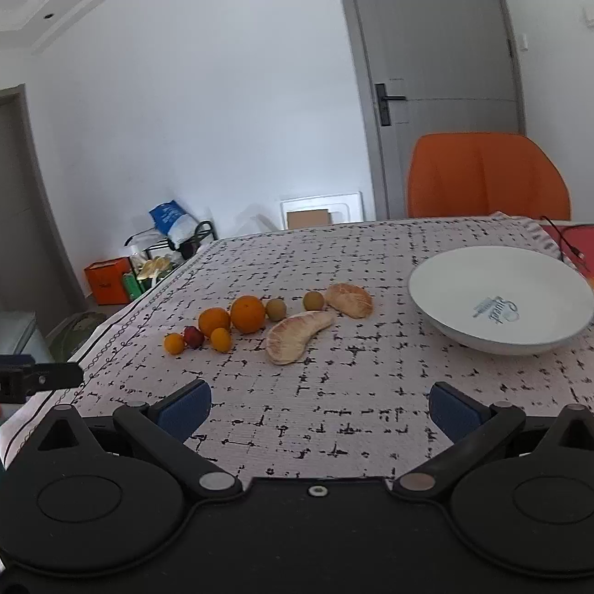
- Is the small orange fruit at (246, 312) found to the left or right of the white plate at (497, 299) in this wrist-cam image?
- left
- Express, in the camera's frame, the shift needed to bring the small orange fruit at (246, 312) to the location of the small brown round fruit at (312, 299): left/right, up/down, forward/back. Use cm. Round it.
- right 7 cm; up 1 cm; forward 3 cm
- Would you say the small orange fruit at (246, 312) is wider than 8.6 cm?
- nope
